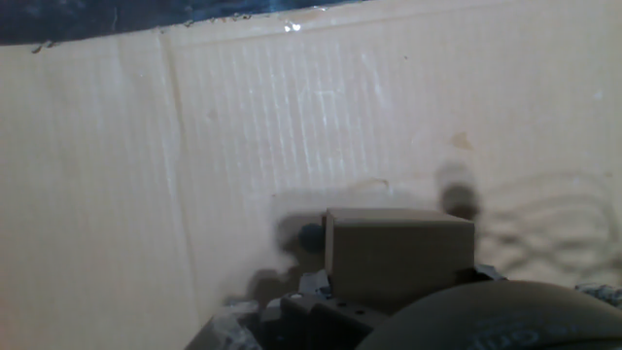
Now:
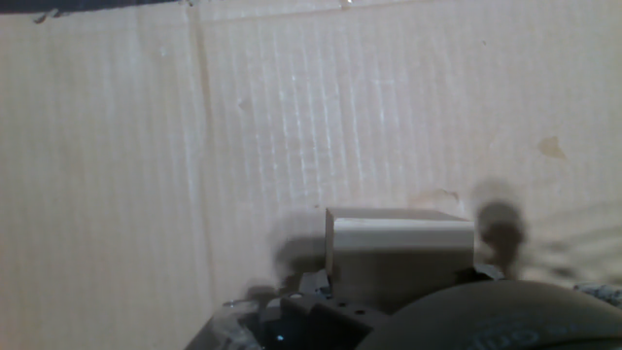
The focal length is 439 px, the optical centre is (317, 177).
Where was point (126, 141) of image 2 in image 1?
[115, 148]
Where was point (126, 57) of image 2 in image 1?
[111, 79]
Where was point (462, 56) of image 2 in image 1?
[388, 69]
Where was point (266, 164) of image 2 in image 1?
[232, 163]
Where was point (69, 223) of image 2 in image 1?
[72, 217]
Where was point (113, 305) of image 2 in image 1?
[112, 281]
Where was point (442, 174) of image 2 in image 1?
[375, 166]
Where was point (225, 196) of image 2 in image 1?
[199, 190]
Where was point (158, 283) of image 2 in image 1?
[148, 262]
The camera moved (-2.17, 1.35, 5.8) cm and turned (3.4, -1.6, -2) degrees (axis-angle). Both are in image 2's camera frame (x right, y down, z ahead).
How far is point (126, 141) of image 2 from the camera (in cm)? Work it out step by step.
Same point in image 1: (115, 148)
Lens distortion: small
With the camera's turn undone = (115, 148) rotated by (-3.4, 1.6, 2) degrees = (131, 168)
Shift in y = 168 - 141 = 27 px
Pixels from centre = 168 - 177 = -9 px
Depth = (focal length × move down - pixels from centre × move ahead) / shift = (439 × 1.35 - (-9) × 5.8) / 27 = (592.65 - (-52.2)) / 27 = 644.85 / 27 = 23.9 cm
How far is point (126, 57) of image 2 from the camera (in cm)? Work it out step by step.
Same point in image 1: (111, 79)
Lens distortion: small
With the camera's turn undone = (111, 79) rotated by (-3.4, 1.6, 2) degrees = (131, 100)
Shift in y = 100 - 57 = 43 px
Pixels from centre = 100 - 177 = -77 px
Depth = (focal length × move down - pixels from centre × move ahead) / shift = (439 × 1.35 - (-77) × 5.8) / 43 = (592.65 - (-446.6)) / 43 = 1039.25 / 43 = 24.2 cm
